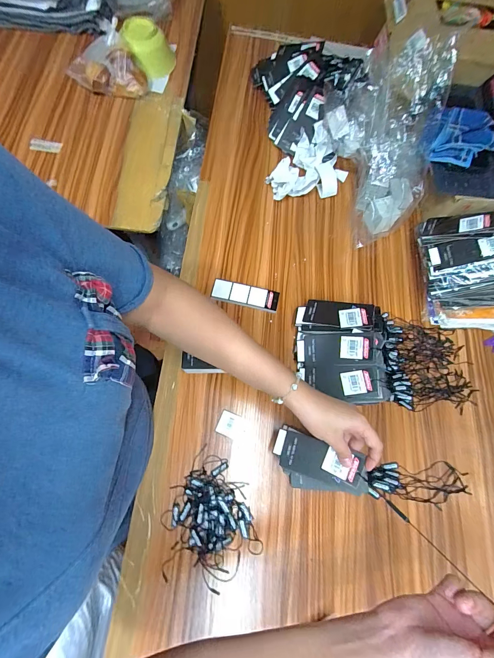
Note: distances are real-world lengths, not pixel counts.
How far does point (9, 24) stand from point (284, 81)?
2.250ft

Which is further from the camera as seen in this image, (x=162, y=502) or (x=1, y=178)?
(x=162, y=502)

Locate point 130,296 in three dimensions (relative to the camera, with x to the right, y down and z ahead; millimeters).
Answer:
(-111, -31, 288)

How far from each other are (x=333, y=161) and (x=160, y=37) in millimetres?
492

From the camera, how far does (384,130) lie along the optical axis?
0.54 metres

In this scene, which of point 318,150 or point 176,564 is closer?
point 176,564

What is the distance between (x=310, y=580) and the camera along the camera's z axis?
41.9 cm

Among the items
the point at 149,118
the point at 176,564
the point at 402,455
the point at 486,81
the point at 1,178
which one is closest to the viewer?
the point at 1,178

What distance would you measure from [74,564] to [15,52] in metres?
1.14

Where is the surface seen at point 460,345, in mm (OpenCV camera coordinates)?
(391, 30, 554)

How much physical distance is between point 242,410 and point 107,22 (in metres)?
0.88

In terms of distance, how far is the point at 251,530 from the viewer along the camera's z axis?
43.8cm

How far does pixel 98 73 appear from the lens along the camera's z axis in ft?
2.12

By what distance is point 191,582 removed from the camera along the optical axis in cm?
41.6

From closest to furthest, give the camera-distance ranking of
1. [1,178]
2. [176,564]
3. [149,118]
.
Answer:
[1,178] < [176,564] < [149,118]

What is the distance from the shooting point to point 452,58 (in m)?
0.46

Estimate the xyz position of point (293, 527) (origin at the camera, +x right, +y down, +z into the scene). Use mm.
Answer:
(68, 291, 445)

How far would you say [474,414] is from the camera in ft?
1.69

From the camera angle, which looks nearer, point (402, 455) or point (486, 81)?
point (402, 455)

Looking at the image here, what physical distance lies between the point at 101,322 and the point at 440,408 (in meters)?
0.54

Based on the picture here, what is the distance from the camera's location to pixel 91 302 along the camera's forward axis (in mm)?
220

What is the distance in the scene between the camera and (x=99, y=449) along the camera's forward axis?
0.23 meters

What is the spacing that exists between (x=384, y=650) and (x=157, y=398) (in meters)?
0.38
